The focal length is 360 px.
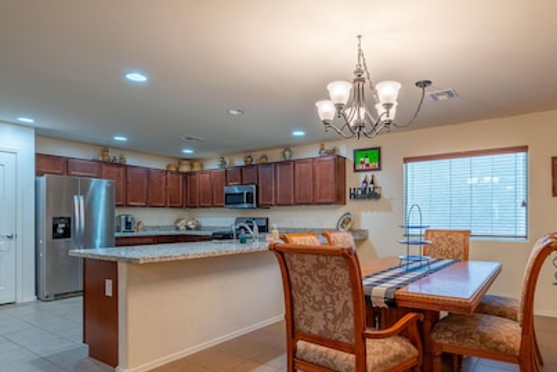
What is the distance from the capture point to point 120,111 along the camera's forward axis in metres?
4.29

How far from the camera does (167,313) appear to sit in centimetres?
287

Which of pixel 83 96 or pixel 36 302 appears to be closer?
pixel 83 96

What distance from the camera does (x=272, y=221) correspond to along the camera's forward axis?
20.7 feet

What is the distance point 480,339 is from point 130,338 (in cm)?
235

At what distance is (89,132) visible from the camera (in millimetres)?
5336

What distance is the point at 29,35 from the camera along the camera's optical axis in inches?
104

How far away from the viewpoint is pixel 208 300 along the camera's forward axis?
317cm

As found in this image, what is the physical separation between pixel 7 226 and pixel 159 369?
11.6 feet

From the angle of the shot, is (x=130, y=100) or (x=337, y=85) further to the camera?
(x=130, y=100)

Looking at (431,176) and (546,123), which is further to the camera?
(431,176)

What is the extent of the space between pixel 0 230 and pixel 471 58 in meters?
5.67

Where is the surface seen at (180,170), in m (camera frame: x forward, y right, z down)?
(7.32, -1.87, -0.26)

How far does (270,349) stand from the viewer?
3023 mm

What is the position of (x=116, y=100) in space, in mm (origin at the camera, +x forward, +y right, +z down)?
(3896, -1598, -836)

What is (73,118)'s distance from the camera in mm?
4622

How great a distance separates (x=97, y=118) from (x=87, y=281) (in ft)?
7.44

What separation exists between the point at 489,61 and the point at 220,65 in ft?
6.88

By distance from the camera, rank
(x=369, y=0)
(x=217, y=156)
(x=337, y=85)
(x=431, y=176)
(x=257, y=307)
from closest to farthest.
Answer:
(x=369, y=0)
(x=337, y=85)
(x=257, y=307)
(x=431, y=176)
(x=217, y=156)

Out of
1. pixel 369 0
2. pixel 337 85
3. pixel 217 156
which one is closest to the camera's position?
pixel 369 0

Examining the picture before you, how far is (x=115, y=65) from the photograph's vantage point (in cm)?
305

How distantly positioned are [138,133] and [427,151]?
4008 mm

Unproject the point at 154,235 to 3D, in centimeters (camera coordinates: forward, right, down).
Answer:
(620, -205, 87)
